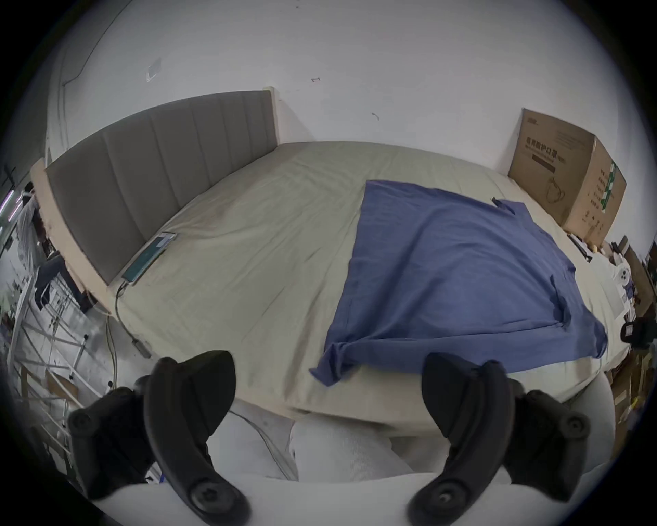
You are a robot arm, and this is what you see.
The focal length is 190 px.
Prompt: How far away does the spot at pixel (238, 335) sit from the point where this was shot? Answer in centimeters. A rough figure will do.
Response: Around 21cm.

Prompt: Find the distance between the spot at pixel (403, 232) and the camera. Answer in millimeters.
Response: 335mm.

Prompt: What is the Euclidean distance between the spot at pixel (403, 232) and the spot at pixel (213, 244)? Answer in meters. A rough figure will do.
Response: About 0.36m, straight-line.

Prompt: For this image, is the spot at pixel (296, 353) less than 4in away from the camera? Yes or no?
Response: no

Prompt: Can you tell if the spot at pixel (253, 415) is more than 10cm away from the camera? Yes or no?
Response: yes

